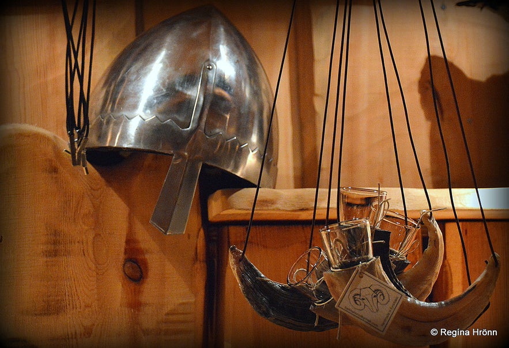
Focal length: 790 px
120 mm: is the polished metal helmet seen at column 188, row 108 wider than that? Yes
How wide is the paper tag, for grasping purposes? Give it in mm. About 52 mm
Would the clear glass cup seen at column 310, row 275 go between two walls 100 mm apart? Yes
